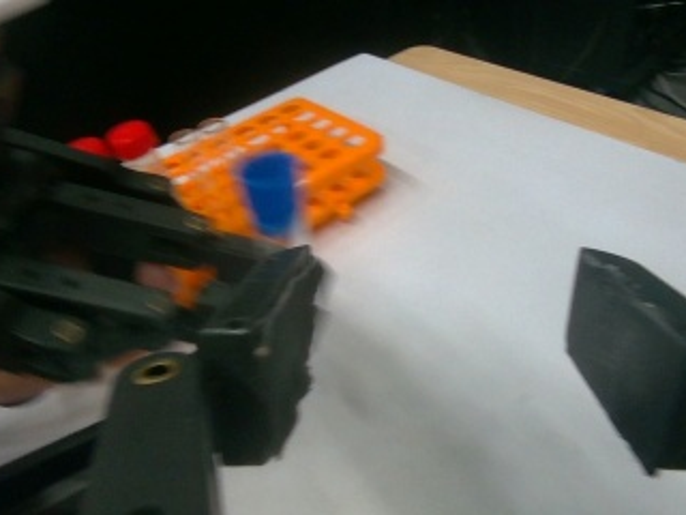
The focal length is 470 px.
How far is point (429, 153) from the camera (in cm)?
41.0
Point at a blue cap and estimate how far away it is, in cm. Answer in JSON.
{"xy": [269, 170], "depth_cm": 11.7}
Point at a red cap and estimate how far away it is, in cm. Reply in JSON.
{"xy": [133, 138], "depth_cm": 23.5}
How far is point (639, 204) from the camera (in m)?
0.33
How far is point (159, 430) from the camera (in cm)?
5.6
